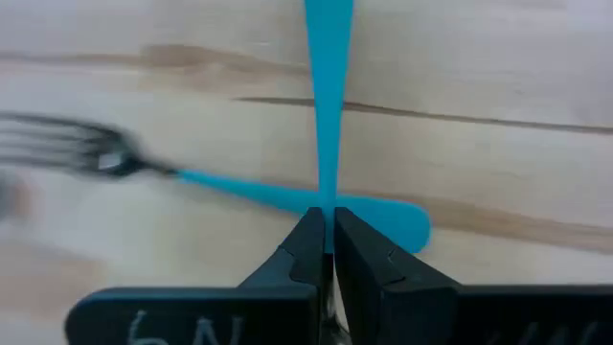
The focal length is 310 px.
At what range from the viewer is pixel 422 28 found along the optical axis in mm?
127

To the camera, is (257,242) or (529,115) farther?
(257,242)

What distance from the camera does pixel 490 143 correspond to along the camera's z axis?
124mm

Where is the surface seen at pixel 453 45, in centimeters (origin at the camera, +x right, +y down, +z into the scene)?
(6.0, -5.1, 12.5)

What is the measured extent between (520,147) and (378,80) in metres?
0.061

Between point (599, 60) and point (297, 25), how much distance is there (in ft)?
0.382

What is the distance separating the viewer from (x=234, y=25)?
14.3 cm

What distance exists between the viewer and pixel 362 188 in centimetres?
13.6

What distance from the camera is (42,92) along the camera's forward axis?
169 mm

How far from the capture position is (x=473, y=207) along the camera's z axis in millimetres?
127

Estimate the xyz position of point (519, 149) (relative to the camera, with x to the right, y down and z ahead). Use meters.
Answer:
(0.084, -0.009, 0.122)

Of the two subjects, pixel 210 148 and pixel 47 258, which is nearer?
pixel 210 148

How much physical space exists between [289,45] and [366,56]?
3.4cm

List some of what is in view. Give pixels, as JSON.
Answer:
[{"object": "teal-handled fork", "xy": [328, 96]}]

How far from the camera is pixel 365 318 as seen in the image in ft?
0.240

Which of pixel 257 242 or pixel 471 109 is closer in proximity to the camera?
pixel 471 109

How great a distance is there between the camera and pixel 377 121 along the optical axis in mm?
133

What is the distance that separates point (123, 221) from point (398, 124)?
0.477 feet
